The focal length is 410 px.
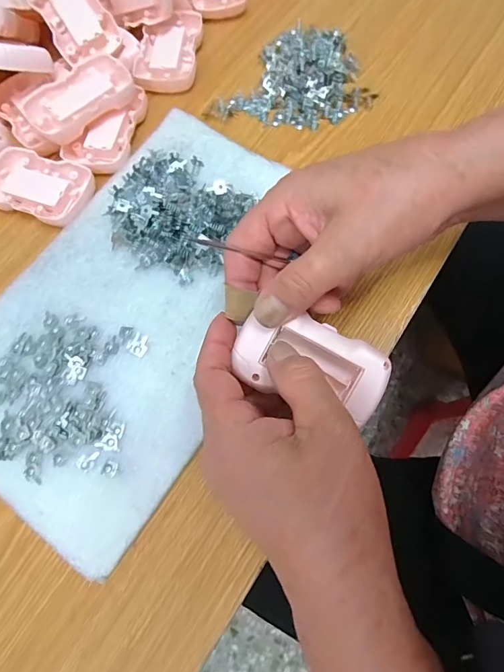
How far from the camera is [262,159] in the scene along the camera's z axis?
0.331 m

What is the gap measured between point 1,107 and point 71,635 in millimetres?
418

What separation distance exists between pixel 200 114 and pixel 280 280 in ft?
0.804

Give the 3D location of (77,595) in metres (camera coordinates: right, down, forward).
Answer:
(-0.105, 0.157, 0.257)

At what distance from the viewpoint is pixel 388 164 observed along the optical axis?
187mm

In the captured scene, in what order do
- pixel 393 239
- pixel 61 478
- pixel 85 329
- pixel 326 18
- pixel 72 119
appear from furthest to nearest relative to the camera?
pixel 326 18, pixel 72 119, pixel 85 329, pixel 61 478, pixel 393 239

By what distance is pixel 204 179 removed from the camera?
335 millimetres

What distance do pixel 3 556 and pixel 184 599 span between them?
121mm

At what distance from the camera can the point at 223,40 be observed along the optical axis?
0.400 m

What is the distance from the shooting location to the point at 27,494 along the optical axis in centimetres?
26.6

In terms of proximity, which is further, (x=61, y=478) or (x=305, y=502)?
(x=61, y=478)

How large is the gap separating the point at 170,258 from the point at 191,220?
0.103ft

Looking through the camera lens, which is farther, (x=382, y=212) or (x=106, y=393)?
(x=106, y=393)

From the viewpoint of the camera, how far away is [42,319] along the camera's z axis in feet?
1.001

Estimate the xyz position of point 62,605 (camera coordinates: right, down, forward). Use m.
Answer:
(-0.113, 0.161, 0.255)

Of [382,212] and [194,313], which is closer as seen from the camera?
[382,212]

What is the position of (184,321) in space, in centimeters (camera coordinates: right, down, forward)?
(-4.7, -1.1, 29.4)

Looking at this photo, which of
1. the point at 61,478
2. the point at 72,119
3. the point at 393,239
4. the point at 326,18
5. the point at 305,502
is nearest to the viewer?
the point at 305,502

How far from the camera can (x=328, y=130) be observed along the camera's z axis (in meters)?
0.349

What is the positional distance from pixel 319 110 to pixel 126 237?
19.8cm

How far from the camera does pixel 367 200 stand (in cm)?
18.7

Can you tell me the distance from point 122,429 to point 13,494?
0.249 feet

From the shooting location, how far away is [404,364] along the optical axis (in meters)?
1.011
